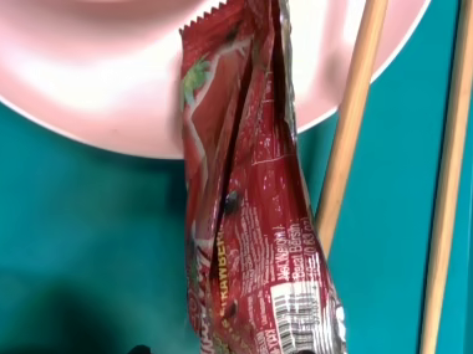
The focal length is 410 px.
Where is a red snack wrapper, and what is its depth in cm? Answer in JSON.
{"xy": [264, 303], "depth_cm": 12.9}
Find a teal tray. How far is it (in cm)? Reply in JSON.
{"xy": [4, 229], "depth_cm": 14.8}
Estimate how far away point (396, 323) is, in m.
0.172
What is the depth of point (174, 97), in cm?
14.1
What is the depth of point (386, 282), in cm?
16.9
